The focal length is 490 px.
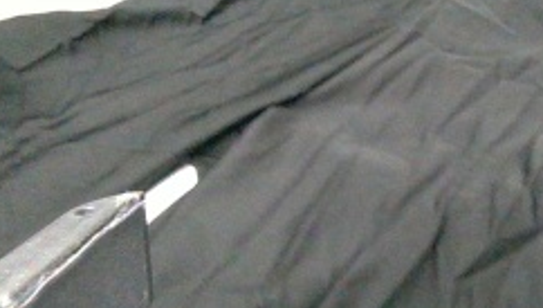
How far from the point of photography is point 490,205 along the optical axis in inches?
7.12

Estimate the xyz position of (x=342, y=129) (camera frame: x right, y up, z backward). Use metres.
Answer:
(0.034, 0.012, -0.228)

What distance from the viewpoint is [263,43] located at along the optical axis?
0.290 m

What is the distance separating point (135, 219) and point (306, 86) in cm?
16.9

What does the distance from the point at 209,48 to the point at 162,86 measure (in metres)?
0.040

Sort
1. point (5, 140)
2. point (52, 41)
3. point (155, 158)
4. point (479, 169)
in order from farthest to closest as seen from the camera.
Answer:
1. point (52, 41)
2. point (5, 140)
3. point (155, 158)
4. point (479, 169)

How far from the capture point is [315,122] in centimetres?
23.3

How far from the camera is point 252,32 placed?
301mm

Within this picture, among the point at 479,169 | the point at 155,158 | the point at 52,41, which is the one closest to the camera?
the point at 479,169

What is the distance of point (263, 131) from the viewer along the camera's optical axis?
0.228m

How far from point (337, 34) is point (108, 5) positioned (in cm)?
18.2

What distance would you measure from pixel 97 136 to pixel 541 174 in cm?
21.2

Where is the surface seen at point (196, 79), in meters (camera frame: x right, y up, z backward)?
(-0.040, 0.041, -0.280)

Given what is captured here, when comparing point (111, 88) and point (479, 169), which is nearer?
point (479, 169)

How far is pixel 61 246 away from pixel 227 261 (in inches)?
4.81

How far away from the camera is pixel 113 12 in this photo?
32.5cm

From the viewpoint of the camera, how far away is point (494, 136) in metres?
0.206

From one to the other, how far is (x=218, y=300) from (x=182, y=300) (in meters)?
0.014

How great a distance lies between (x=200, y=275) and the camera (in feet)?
0.619

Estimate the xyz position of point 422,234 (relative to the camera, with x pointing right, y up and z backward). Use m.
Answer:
(0.058, -0.031, -0.179)

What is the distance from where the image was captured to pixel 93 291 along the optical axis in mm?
74

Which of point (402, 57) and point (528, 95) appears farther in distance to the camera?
point (402, 57)
